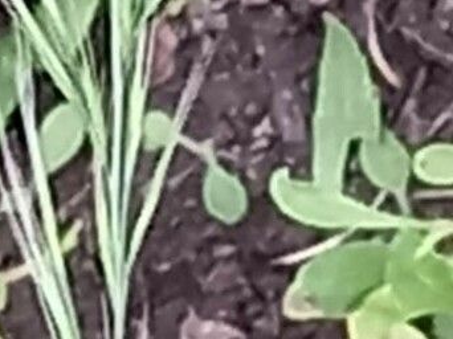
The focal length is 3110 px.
Check whether the distance from the camera to the round green leaf located at column 61, row 135 is below 68 centimetres. (Y/N) Y
From this vantage point, how far off is the spot at column 419, row 29 (centimeters)? around 50.3 centimetres
how far between the twig on soil located at column 375, row 40 and the spot at column 96, row 12
Answer in centimeters. around 4.6 centimetres
Estimate the distance from the camera to the twig on soil located at column 375, row 40. Answer in centimeters. around 50.3 centimetres
How far from the camera would you say the spot at column 368, row 138 is (centimeters)? around 49.6 centimetres
What is the depth value of the spot at column 78, row 44 (centimeters)? around 49.7 centimetres
How much distance separates the camera from the spot at column 96, row 12 (centimeters)? around 50.1 centimetres
